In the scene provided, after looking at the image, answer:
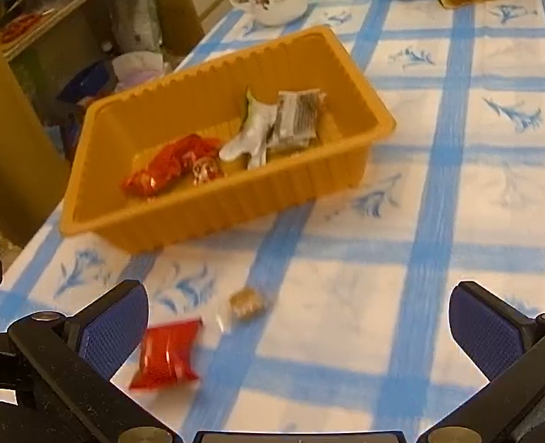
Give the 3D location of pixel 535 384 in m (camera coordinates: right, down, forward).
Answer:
(0.038, 0.025, 0.069)

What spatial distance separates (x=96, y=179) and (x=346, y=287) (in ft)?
0.83

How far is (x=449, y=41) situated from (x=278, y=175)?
30.8cm

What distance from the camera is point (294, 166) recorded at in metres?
0.38

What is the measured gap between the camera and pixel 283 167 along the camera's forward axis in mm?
380

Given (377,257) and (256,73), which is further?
(256,73)

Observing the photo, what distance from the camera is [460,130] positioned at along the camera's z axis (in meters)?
0.45

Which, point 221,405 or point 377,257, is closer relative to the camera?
point 221,405

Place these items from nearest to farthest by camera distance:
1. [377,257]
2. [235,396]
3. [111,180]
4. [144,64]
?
[235,396] < [377,257] < [111,180] < [144,64]

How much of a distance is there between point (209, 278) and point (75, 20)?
131.9 cm

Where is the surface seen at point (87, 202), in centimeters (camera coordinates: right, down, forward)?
(-16.1, -1.4, 43.8)

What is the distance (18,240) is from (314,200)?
1.16 meters

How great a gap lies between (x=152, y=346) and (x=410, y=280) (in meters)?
0.18

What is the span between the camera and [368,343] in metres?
0.33

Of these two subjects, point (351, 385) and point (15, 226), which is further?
point (15, 226)

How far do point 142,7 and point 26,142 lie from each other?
21.09 inches

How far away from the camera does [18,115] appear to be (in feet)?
3.07

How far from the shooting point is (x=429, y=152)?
0.44 m

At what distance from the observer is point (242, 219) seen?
44.0 cm

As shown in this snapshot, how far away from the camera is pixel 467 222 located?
1.235 ft

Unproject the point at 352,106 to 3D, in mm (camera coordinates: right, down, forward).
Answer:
(71, -100, 453)

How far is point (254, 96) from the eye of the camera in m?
0.55

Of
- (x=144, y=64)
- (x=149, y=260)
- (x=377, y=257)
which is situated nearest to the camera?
(x=377, y=257)
